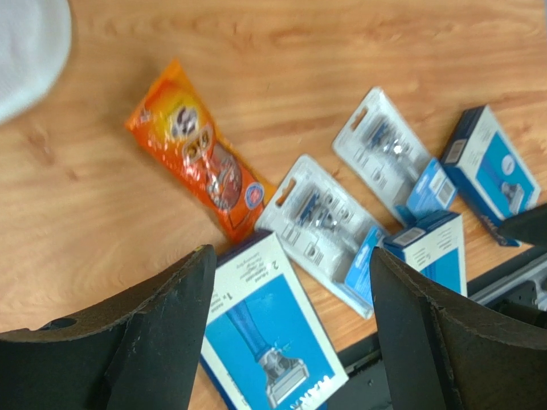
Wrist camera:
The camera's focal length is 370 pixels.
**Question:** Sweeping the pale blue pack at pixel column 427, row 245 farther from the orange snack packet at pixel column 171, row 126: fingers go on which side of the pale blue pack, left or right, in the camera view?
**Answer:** Left.

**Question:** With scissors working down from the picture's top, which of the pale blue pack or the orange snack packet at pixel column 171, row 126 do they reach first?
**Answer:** The orange snack packet.

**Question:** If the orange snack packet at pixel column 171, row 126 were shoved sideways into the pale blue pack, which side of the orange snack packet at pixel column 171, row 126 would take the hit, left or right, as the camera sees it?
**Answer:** Right.

